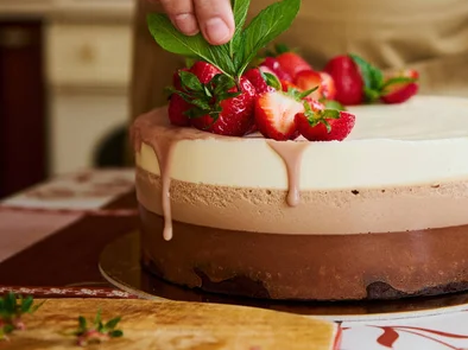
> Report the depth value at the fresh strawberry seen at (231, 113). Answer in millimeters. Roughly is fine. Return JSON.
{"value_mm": 667}
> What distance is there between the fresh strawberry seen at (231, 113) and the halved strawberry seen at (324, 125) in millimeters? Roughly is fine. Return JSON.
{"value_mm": 48}
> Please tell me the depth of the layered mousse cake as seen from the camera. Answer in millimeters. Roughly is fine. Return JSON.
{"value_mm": 650}
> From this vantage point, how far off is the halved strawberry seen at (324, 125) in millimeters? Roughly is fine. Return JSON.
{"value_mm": 651}
